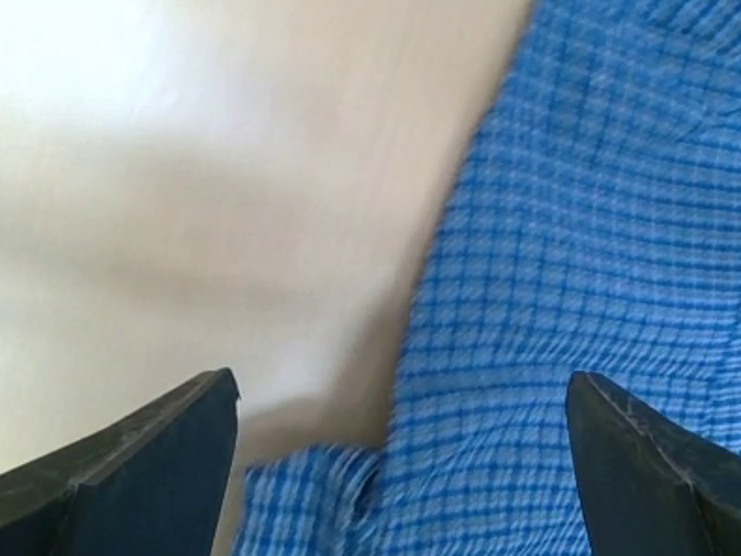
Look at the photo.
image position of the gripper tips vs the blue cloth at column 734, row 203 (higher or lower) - Lower.
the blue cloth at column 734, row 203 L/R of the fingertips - Right.
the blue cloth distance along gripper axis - 116 mm.
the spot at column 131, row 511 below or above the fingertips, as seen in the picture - Below.
